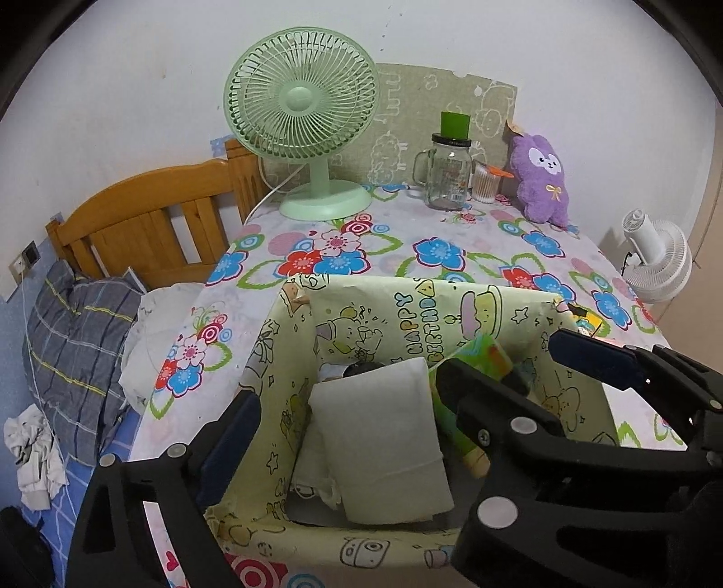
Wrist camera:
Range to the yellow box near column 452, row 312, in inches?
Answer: 7.0
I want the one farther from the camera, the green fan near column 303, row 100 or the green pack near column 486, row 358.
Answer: green fan
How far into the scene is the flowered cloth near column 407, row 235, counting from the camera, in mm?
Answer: 404
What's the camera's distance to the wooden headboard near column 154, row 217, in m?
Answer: 0.548
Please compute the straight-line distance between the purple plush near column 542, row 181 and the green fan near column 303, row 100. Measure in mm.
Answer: 468
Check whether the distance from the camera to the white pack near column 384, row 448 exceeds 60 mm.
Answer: yes
